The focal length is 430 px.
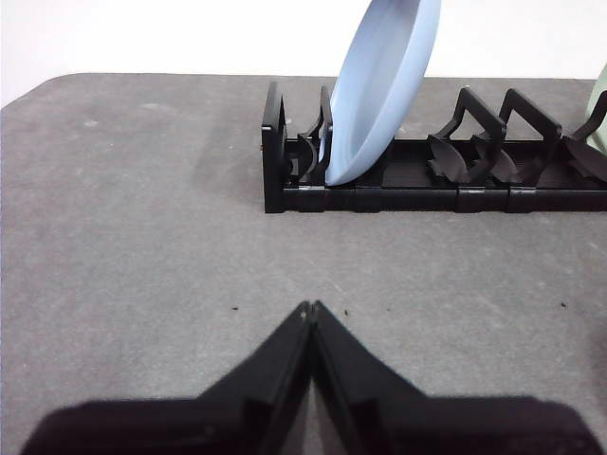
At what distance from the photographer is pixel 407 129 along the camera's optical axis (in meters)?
0.54

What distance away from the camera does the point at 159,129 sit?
523mm

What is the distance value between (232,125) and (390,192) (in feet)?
0.83

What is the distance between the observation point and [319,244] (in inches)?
13.55

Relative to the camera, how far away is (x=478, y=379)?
0.804ft

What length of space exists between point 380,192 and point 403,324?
134mm

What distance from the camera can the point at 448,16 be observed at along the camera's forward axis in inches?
26.75

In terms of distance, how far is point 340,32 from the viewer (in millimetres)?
688

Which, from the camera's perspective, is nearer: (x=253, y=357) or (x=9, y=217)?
(x=253, y=357)

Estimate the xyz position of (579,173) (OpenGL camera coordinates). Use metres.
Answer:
(0.269, 0.054, -0.432)

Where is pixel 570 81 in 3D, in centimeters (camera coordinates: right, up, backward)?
(43.1, 24.4, -71.7)

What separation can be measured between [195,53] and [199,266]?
1.646 ft

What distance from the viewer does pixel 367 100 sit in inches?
15.58

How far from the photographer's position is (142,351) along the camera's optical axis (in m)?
0.26

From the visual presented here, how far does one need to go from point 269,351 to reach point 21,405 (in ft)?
0.67

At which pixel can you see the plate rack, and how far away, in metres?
(427, 185), 0.417 metres

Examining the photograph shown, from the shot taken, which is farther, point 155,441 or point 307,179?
point 307,179

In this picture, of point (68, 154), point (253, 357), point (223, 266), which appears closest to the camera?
point (253, 357)
